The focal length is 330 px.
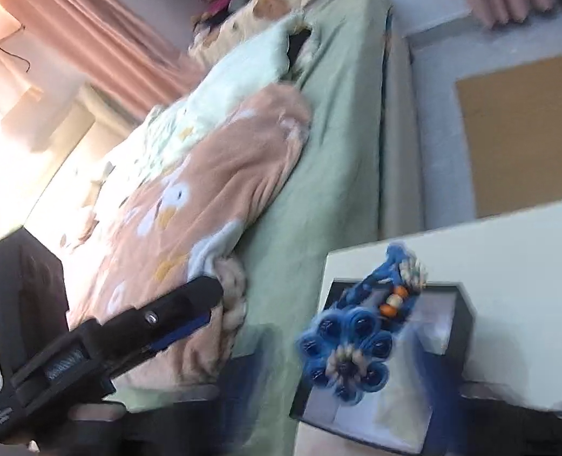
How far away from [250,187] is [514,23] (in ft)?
4.997

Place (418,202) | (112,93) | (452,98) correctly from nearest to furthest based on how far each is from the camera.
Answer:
1. (418,202)
2. (452,98)
3. (112,93)

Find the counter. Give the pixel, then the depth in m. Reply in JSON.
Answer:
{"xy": [554, 241], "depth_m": 0.202}

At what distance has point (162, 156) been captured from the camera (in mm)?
1036

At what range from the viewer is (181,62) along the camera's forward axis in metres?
1.831

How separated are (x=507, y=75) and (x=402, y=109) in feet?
1.808

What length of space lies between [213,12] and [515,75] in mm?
1990

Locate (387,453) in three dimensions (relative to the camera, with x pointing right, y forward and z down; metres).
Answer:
(0.076, 0.204, 0.175)

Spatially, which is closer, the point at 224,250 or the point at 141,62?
the point at 224,250

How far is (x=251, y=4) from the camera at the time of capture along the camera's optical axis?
4.861ft

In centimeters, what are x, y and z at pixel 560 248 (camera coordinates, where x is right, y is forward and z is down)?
(22.1, 19.6, 1.4)

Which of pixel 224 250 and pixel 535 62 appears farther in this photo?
pixel 535 62

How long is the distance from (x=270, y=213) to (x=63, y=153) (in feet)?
7.050

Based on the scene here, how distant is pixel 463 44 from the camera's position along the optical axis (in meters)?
1.202

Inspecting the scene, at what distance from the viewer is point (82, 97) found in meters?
2.054

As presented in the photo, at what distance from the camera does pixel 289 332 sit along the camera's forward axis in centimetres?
35.1

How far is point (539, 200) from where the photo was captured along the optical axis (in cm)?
63.6

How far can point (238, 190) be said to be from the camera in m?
0.529
